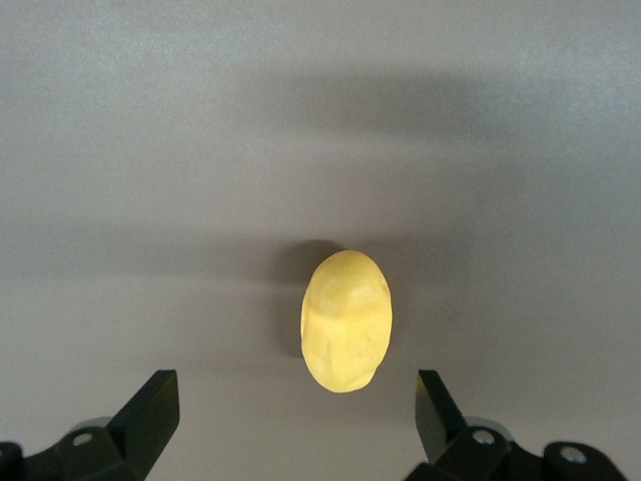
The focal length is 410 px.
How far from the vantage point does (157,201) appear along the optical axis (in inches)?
9.68

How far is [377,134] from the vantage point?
9.26 inches

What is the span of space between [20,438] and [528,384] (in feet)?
1.28

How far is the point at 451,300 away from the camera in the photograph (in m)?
0.28

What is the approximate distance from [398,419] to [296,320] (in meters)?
0.12

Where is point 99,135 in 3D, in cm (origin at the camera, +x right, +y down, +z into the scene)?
(-12.7, -6.0, 23.1)

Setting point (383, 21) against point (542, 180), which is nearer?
point (383, 21)

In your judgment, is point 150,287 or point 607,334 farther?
point 607,334

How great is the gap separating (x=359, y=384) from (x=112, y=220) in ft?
0.59

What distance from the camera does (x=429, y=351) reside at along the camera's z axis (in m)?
0.29

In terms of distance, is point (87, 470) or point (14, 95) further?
point (14, 95)

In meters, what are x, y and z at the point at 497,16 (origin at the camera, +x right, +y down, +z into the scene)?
(0.095, -0.120, 0.214)

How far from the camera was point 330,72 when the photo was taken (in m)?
0.22

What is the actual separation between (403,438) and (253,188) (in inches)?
9.00

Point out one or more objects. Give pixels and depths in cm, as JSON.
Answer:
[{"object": "potato", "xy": [346, 320], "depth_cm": 21.1}]

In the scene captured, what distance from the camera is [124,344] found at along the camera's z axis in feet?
0.92

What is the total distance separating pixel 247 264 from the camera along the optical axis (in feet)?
0.86

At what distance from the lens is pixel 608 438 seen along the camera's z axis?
1.064 feet
